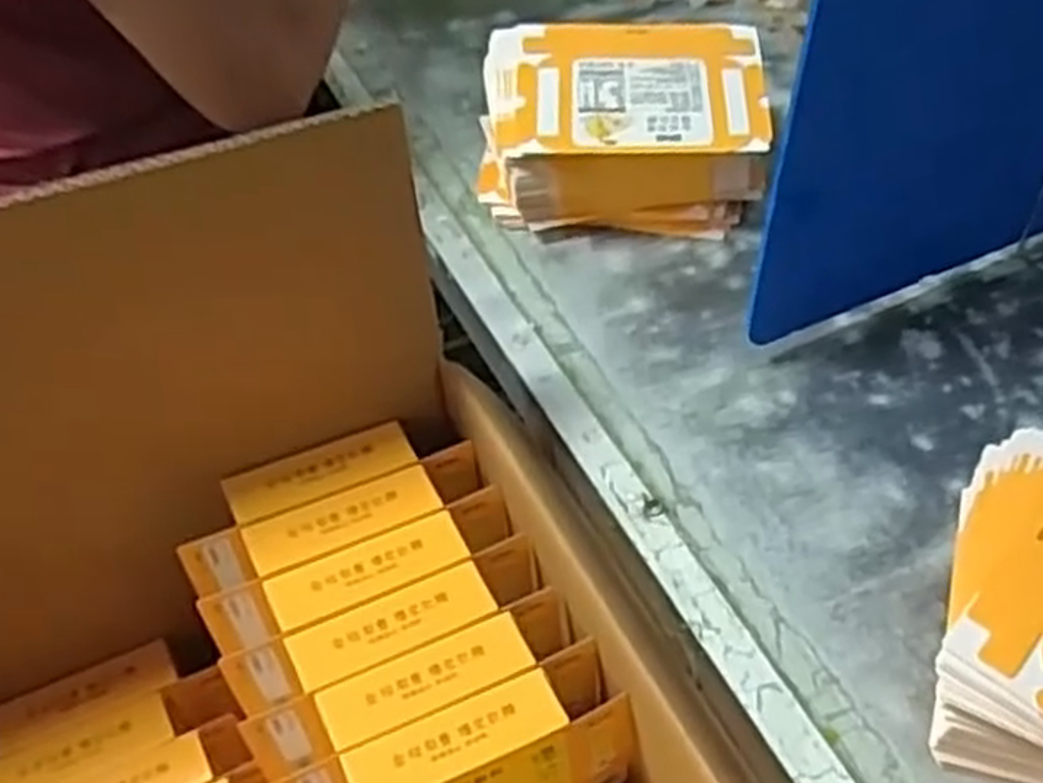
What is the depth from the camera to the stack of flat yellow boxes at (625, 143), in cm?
76.7
